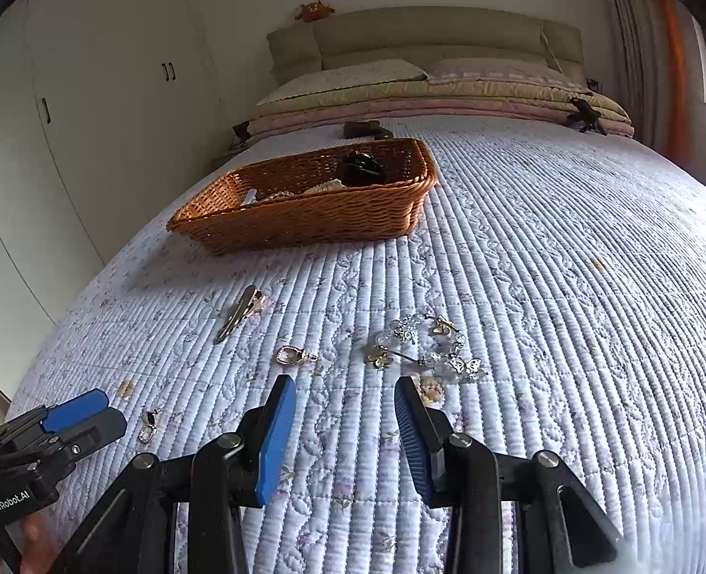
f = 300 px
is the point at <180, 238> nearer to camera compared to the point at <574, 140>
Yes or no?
yes
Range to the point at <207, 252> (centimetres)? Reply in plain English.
The point at <207, 252> lies at roughly 34.4 centimetres from the camera.
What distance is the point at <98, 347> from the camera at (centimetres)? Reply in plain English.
The point at <98, 347> lies at roughly 24.1 centimetres from the camera.
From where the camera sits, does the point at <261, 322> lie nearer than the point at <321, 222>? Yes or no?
yes
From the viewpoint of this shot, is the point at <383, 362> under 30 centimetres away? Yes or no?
yes
